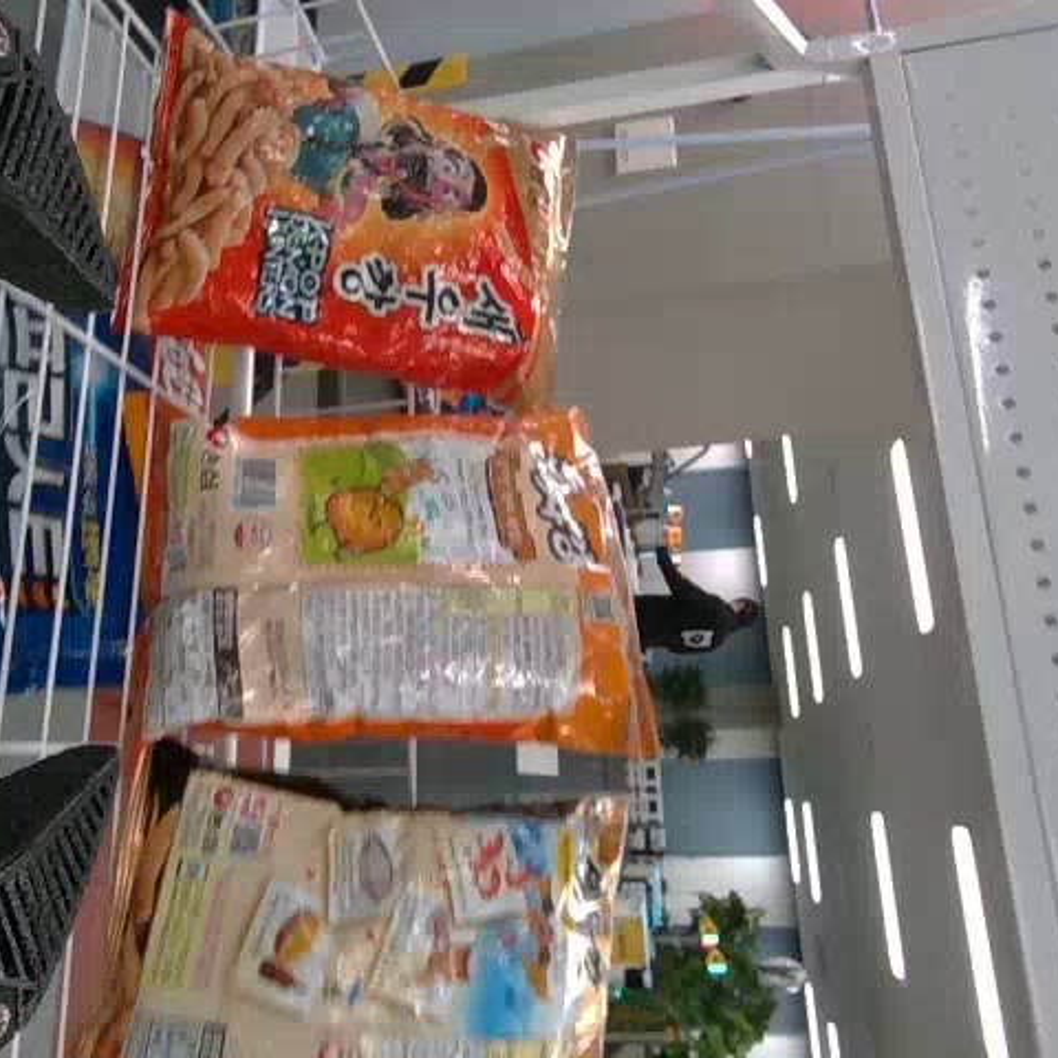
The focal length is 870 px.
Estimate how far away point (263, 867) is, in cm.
32.9
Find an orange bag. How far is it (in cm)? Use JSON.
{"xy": [336, 221], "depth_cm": 40.6}
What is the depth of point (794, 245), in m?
1.599
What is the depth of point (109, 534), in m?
0.406
